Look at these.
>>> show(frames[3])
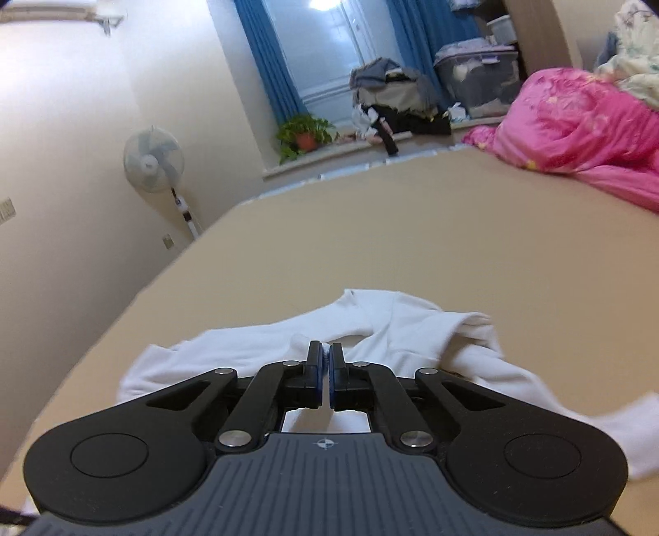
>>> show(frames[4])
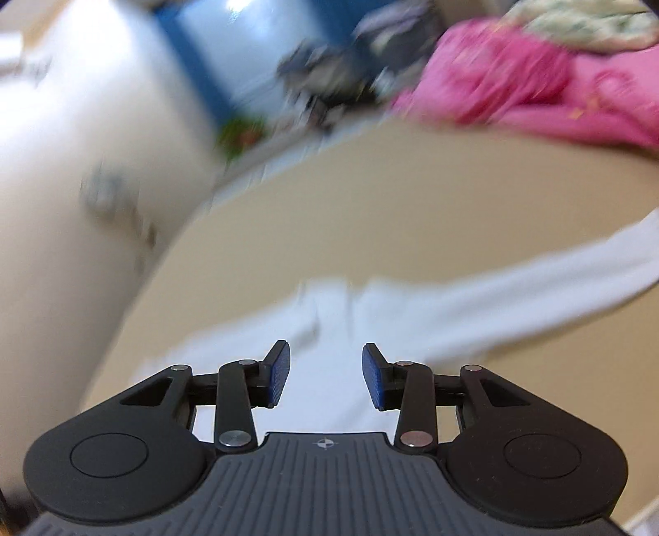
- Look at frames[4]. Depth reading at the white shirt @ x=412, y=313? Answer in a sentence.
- In camera coordinates, the white shirt @ x=412, y=313 has a depth of 0.40 metres.
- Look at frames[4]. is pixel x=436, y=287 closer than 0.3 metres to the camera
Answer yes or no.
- no
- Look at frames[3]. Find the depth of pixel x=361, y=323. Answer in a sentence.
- The distance from the camera to pixel x=361, y=323 comes out to 0.42 metres.
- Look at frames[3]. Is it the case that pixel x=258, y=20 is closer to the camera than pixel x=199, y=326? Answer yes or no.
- no
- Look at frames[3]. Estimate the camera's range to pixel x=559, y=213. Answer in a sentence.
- The estimated depth of pixel x=559, y=213 from the camera is 0.54 metres.
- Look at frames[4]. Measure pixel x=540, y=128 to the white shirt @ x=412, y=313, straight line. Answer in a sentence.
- The white shirt @ x=412, y=313 lies at a distance from pixel x=540, y=128 of about 0.67 metres.
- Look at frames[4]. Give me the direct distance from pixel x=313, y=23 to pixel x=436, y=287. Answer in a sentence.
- In the real scene, pixel x=313, y=23 and pixel x=436, y=287 are separated by 2.79 metres, point to point.
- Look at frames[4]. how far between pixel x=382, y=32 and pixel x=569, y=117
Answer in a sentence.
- A string stretched from pixel x=382, y=32 to pixel x=569, y=117 would measure 1.73 metres.
